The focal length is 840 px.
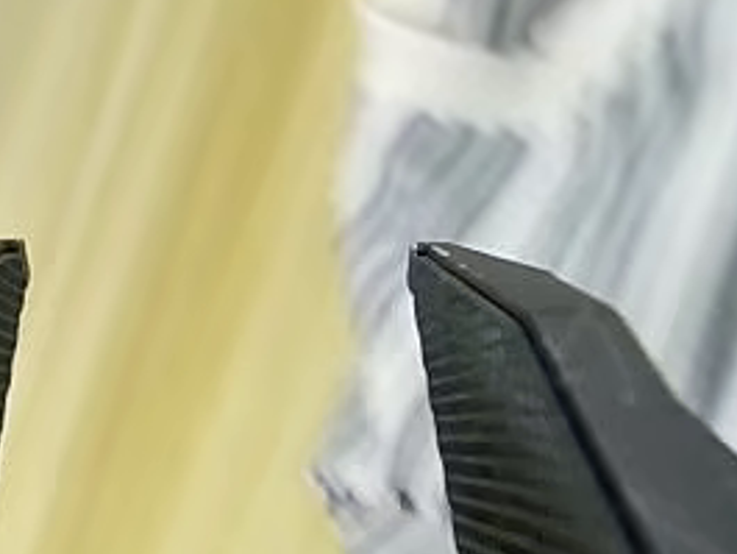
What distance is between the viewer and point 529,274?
8.6 centimetres

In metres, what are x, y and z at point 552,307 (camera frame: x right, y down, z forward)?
(0.015, 0.002, 0.076)

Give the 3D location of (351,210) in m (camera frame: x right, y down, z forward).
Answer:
(-0.004, -0.017, 0.213)

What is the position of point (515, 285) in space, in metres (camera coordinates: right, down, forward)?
(0.013, 0.001, 0.082)

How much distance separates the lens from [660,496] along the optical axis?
6.1 cm

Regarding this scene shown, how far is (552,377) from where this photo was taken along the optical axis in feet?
0.224

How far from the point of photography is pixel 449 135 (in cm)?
19.4

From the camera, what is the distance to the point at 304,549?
0.205m

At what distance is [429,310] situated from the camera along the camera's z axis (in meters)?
0.097

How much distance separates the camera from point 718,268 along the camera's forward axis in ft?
0.483

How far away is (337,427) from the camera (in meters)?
0.203

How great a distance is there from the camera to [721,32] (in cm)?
15.3
